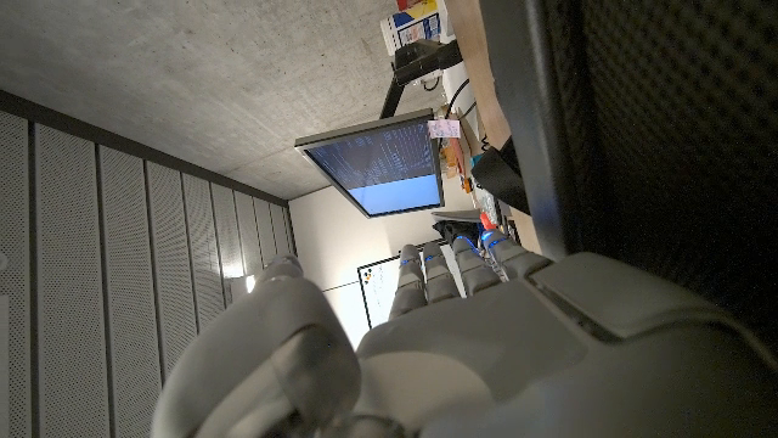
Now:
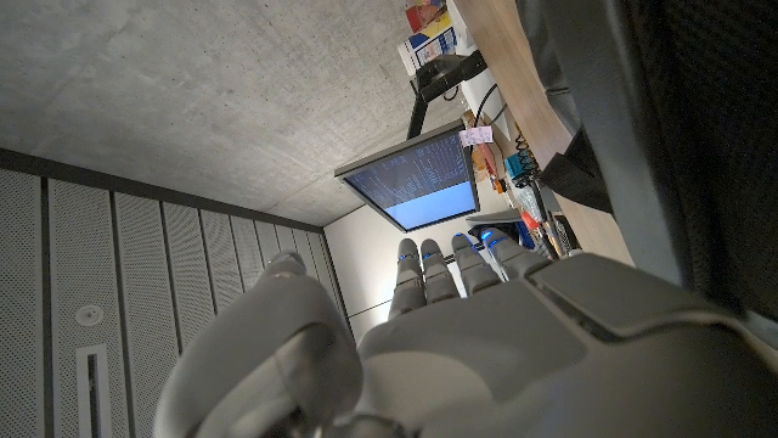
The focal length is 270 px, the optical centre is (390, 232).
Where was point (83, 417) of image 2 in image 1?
out of view
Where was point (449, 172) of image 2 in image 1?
[415, 161]
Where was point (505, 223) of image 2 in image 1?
[467, 222]
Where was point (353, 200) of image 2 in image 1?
[320, 177]
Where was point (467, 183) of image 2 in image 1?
[433, 176]
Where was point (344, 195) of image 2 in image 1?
[312, 170]
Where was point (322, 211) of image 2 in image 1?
[288, 184]
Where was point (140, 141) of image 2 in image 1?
[72, 69]
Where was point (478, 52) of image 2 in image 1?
[455, 43]
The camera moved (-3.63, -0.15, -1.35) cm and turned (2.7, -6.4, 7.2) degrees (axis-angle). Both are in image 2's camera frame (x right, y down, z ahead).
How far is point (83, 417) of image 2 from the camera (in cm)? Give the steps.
Match in image 1: out of view, so can't triangulate
Depth ≈ 90.9 cm
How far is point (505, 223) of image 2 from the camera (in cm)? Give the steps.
Match in image 1: (467, 222)
Lens distortion: small
Without the rotation = (467, 222) rotated by (-2.7, 6.4, -7.2) degrees = (499, 223)
Shift in x = 499 - 505 = -6 px, too small to triangulate
Depth ≈ 150.3 cm
